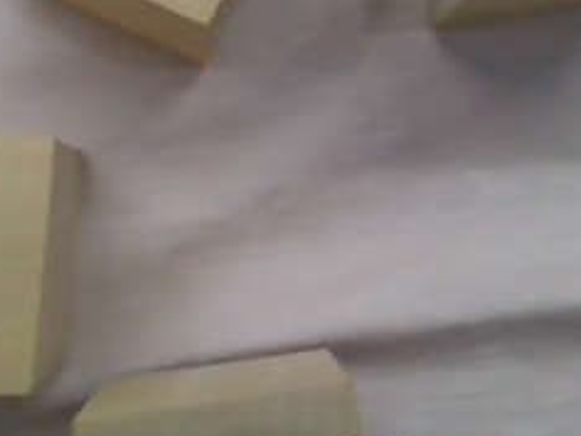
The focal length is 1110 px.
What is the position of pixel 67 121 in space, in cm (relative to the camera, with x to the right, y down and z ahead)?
(-6.2, -2.7, 30.6)

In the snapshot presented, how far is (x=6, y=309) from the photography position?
246mm

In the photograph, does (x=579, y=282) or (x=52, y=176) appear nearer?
(x=52, y=176)

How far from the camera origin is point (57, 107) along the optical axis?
0.305m

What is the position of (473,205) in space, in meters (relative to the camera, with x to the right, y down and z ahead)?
(0.051, -0.004, 0.311)

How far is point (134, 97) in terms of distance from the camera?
30.7cm

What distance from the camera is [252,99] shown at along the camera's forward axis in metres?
0.309

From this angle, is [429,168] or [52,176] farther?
[429,168]

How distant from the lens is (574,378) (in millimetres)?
313

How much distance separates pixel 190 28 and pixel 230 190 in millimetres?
59

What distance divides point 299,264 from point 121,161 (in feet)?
0.187

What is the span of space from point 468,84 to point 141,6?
0.329 ft

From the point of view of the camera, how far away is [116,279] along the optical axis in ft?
1.001

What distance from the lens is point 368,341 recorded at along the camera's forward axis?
30.9 centimetres

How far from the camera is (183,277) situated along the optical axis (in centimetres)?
30.6

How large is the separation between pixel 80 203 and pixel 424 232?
0.096m

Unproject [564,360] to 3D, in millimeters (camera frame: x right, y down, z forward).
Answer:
(75, 39, 312)

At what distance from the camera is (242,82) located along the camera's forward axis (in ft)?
1.014
